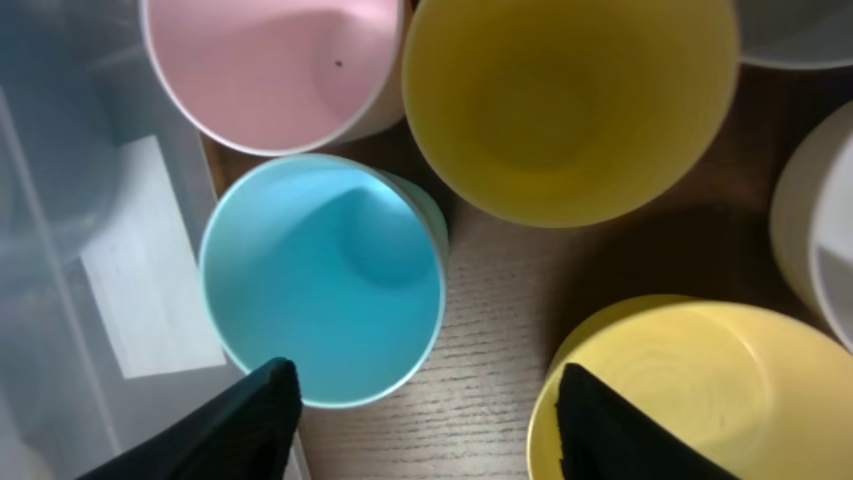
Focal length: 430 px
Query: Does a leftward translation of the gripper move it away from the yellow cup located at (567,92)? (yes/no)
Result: yes
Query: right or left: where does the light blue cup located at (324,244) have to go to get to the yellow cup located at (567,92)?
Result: right
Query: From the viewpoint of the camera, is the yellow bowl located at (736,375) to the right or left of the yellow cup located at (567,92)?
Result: right
